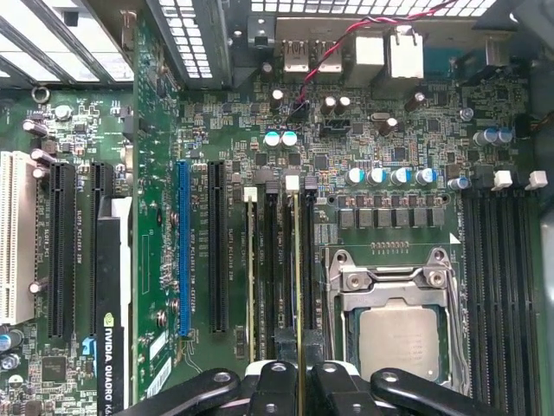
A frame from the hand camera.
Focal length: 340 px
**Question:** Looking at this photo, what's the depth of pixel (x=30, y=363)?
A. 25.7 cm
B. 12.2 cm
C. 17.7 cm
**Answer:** C

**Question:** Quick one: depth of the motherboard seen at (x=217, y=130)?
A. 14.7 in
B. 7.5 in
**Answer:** B

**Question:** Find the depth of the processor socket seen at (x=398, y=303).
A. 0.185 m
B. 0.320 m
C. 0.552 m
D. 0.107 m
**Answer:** A

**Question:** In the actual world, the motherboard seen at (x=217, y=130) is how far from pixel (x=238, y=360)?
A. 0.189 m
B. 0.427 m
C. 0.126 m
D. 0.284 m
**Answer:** C

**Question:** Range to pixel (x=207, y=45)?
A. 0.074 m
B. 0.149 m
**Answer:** B

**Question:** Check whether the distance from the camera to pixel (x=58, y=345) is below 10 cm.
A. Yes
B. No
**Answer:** B

